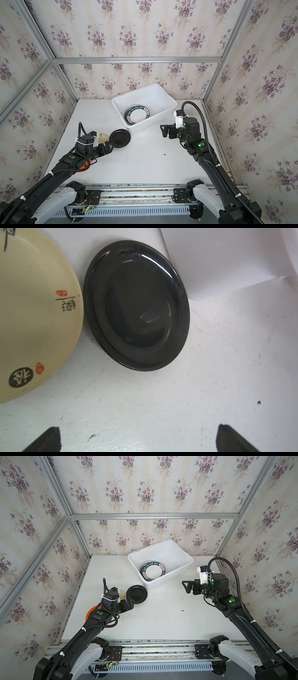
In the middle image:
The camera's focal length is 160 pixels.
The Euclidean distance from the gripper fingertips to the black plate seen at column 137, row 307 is 147 mm.
